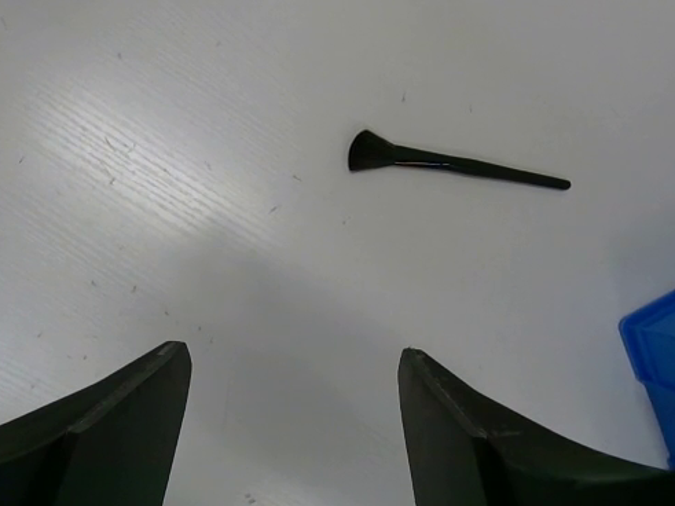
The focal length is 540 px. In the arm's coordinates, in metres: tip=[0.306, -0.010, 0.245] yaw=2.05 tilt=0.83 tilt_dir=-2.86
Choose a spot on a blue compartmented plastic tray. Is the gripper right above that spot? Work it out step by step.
Blue compartmented plastic tray: pixel (671, 336)
Where the gripper would land: (234, 296)
Offset right in the picture ≈ 0.302 m
Offset up in the picture ≈ -0.028 m
Picture right, in the arm's axes = (cos(yaw), sin(yaw)) = (cos(2.05), sin(2.05)) = (-0.461, 0.887)
Picture up, in the arm's axes = (-sin(yaw), cos(yaw)) = (-0.887, -0.461)
Move = offset right × picture right + offset up × picture up = 0.302 × (-0.461, 0.887) + (-0.028) × (-0.887, -0.461) = (-0.114, 0.281) m
New position = tip + move = (0.306, -0.010) + (-0.114, 0.281) = (0.192, 0.271) m
Distance to move = √((-0.114)² + 0.281²) = 0.303 m
Lined up (within 0.02 m)? 0.303 ≥ 0.02, so no
